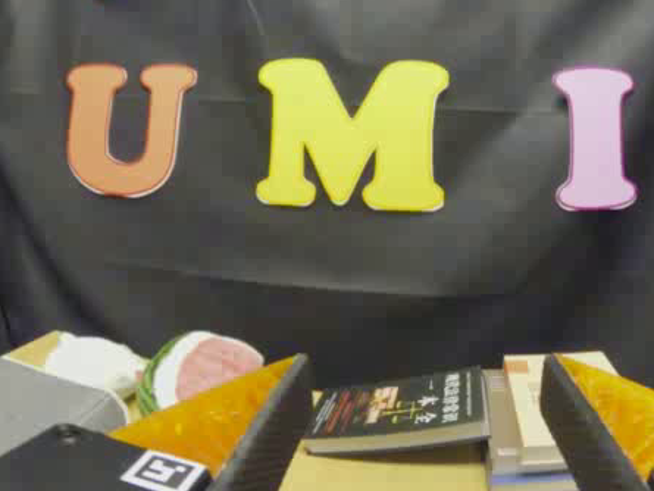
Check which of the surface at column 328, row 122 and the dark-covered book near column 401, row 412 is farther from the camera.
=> the surface at column 328, row 122
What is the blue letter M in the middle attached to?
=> The letter M is yellow, not blue, and it is on the dark backdrop.
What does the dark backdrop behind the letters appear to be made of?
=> It appears to be made of fabric.
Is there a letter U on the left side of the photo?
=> Yes, there is a letter U on the left.
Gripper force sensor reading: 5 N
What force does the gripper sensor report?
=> 5 N
